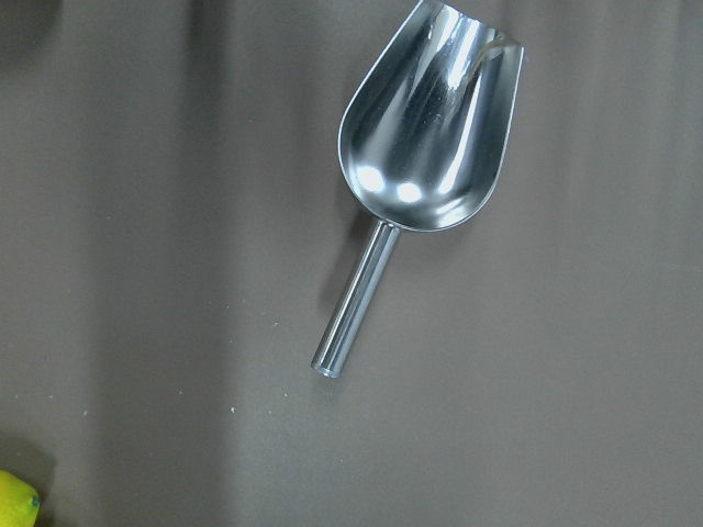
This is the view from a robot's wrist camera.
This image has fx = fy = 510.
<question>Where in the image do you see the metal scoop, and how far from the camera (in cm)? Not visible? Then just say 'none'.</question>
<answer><428, 132>, 30cm</answer>
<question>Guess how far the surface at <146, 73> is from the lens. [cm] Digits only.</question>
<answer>32</answer>
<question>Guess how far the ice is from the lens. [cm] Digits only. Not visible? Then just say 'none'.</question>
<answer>none</answer>
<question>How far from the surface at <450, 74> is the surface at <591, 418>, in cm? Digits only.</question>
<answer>25</answer>
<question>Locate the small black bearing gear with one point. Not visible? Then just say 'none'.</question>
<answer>none</answer>
